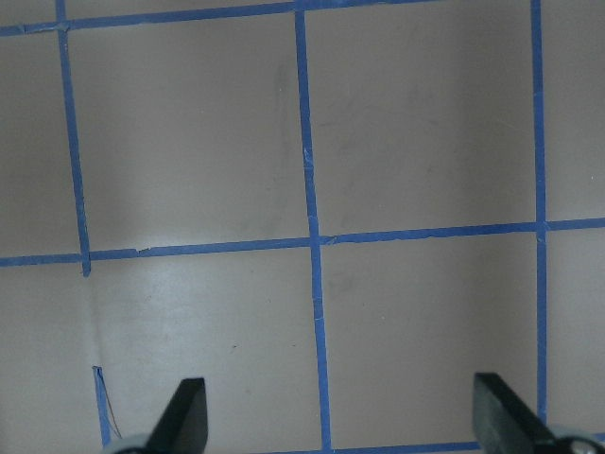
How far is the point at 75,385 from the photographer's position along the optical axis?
0.487m

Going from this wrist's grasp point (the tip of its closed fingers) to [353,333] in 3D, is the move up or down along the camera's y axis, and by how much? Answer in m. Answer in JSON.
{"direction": "down", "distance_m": 0.057}

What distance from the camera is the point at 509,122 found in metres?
0.451

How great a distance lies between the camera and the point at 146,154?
1.510 feet

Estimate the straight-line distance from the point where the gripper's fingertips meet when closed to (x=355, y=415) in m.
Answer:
0.361

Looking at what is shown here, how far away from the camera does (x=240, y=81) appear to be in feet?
1.480

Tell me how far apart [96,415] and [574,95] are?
2.019ft

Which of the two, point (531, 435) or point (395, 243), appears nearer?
point (531, 435)

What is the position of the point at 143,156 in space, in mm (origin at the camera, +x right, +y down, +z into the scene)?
(-169, -74, 461)

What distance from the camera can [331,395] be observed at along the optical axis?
483 mm

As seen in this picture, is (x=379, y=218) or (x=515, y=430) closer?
(x=515, y=430)

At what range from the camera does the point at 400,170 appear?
45.8 cm

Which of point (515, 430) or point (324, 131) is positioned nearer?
point (515, 430)

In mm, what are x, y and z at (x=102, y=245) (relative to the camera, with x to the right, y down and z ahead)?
(-216, 20, 471)

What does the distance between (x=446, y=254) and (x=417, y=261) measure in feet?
0.104

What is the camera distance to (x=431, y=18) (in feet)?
1.450

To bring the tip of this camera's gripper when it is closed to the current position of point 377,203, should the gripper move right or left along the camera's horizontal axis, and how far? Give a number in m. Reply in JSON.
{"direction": "right", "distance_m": 0.065}

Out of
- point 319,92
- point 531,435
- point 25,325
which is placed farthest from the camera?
point 25,325

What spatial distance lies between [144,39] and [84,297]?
11.02 inches

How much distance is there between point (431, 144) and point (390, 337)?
20.9 cm

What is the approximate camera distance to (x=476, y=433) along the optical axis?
0.144m

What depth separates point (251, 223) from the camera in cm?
46.6

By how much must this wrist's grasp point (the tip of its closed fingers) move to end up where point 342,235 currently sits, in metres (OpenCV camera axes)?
(0.029, -0.049, 0.306)

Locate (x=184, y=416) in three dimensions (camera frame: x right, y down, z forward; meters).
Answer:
(-0.033, 0.052, 0.121)

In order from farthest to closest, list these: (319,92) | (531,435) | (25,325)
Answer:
(25,325)
(319,92)
(531,435)

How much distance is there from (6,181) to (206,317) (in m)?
0.257

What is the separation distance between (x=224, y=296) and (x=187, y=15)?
0.960 feet
